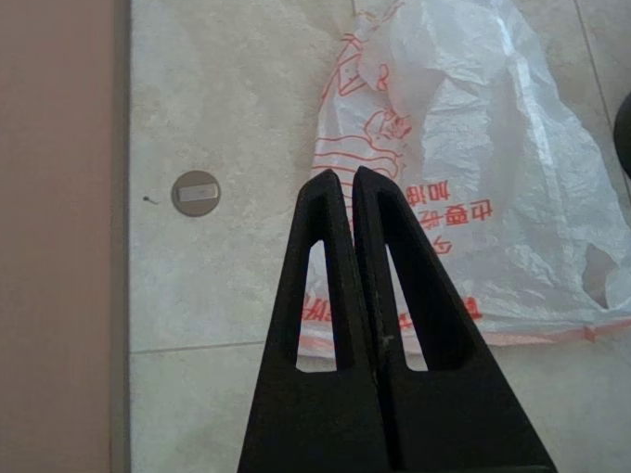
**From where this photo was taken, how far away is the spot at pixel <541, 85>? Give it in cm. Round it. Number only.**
60

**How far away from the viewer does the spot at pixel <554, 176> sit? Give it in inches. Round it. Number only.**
23

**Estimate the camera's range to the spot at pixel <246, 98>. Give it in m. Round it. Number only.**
0.80

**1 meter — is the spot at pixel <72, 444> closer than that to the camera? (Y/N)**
Y

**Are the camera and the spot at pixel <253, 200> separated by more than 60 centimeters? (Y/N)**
Y

